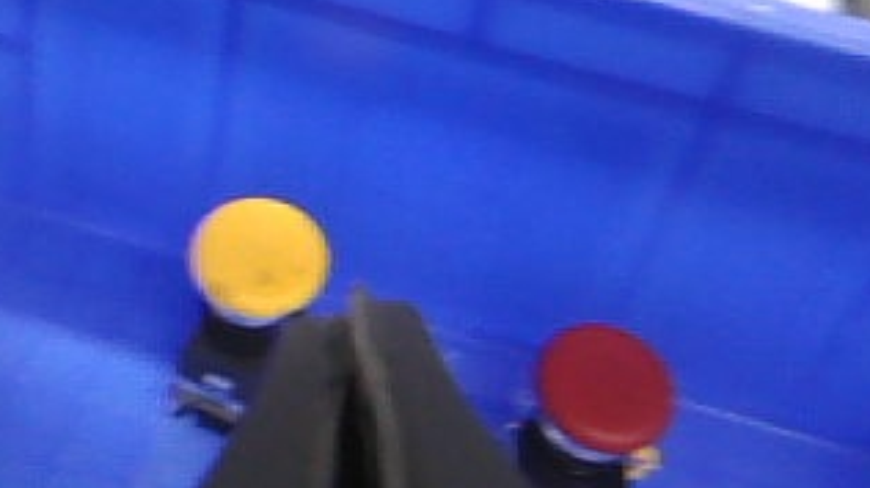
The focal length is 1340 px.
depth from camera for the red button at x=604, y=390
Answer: 35.7 centimeters.
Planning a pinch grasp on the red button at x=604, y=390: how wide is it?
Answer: 3.6 centimeters.
